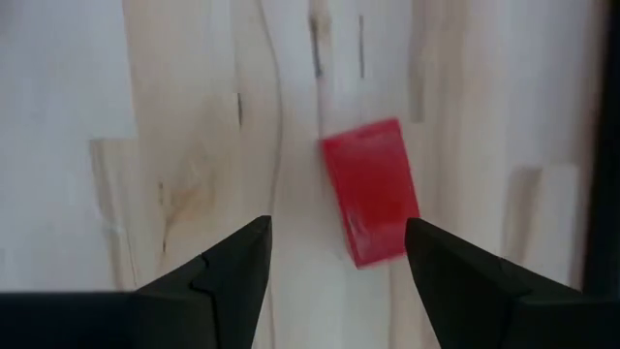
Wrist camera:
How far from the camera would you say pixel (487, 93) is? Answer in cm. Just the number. 15.4
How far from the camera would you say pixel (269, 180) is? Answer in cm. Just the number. 14.7
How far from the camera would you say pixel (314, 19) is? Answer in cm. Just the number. 14.0
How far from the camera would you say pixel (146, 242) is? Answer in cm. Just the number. 14.4
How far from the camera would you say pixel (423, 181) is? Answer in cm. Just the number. 15.6
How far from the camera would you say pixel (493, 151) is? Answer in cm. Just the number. 15.8
